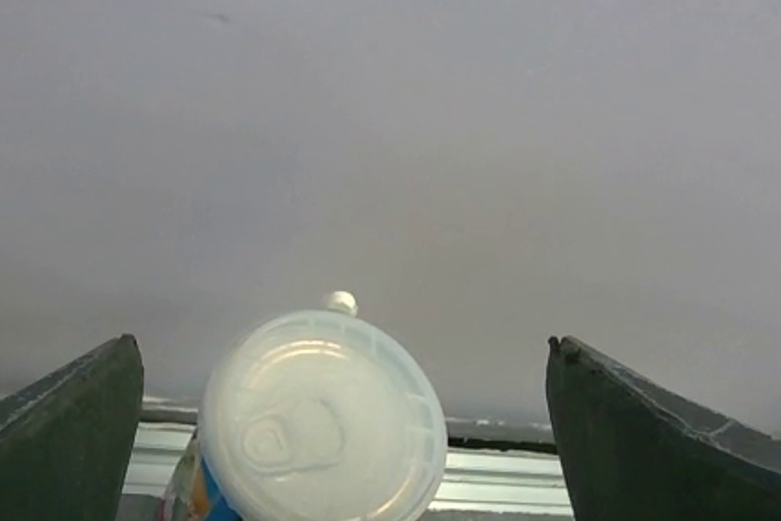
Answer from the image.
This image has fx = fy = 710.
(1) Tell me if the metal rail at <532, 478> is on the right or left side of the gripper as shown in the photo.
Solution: right
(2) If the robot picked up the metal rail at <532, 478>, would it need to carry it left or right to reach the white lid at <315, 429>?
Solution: left
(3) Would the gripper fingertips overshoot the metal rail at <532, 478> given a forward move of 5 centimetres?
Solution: no
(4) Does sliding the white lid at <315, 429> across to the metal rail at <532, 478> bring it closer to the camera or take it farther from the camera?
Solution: farther
